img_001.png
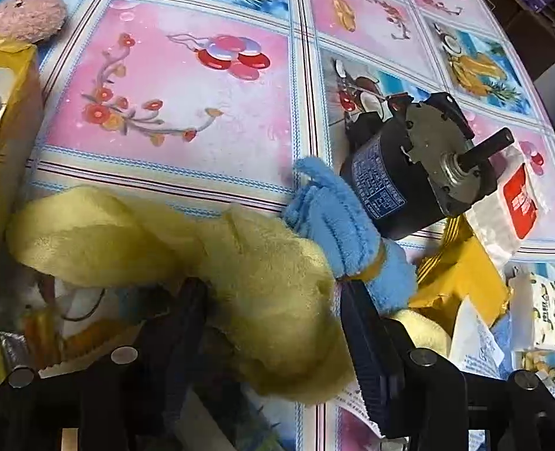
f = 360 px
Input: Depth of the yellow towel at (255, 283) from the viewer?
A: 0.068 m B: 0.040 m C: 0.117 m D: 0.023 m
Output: C
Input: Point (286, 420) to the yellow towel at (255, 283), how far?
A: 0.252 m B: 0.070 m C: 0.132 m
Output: B
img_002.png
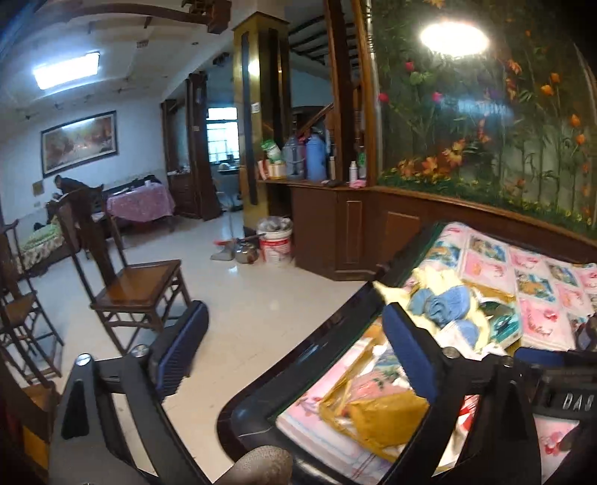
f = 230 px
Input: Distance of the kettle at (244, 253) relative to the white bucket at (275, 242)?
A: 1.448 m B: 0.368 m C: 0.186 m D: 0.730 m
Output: B
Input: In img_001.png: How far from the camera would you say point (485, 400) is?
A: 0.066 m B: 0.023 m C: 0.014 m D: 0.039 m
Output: A
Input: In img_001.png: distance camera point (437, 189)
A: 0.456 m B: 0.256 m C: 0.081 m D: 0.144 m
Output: D
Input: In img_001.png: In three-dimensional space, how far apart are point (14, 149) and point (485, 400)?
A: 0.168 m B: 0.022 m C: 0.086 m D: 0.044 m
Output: A
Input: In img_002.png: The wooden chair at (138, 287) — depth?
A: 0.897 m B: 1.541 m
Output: A
